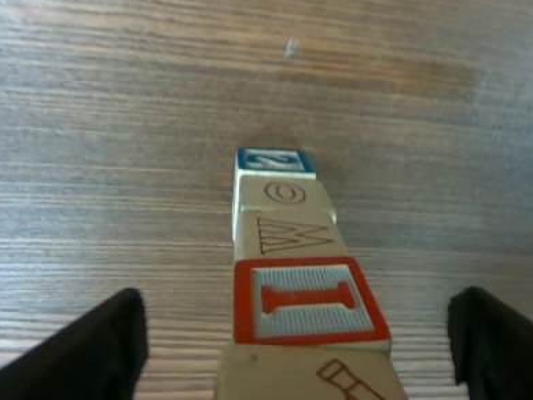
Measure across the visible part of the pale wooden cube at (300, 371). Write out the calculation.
Physical span ≈ 3.0 cm
Edge pixels: (219, 371), (394, 371)
Apparent span = 394 - 219 = 175 px
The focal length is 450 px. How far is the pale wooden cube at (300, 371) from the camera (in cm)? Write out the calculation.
Distance = focal length × physical span / apparent span = 450 × 3.0 / 175 = 7.7 cm
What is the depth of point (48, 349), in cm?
6.6
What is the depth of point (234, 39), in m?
0.176
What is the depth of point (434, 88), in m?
0.195
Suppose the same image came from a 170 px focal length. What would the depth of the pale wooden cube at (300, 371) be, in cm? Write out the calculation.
Distance = focal length × physical span / apparent span = 170 × 3.0 / 175 = 2.9 cm
